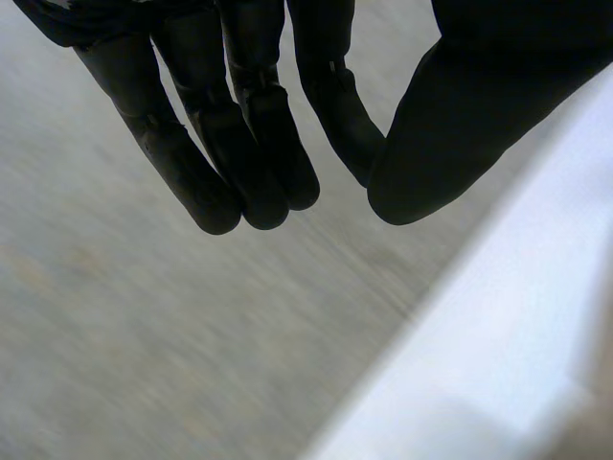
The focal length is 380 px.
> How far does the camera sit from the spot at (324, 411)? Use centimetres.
Somewhere near 52.7 centimetres.
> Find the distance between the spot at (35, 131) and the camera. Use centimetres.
The depth is 48.1 centimetres.
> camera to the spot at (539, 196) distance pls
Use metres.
Around 0.594 metres.
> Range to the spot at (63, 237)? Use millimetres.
It's about 479 millimetres away.
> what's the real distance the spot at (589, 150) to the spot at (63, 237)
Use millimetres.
Approximately 798 millimetres.
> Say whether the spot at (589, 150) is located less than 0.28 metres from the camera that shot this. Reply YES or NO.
NO
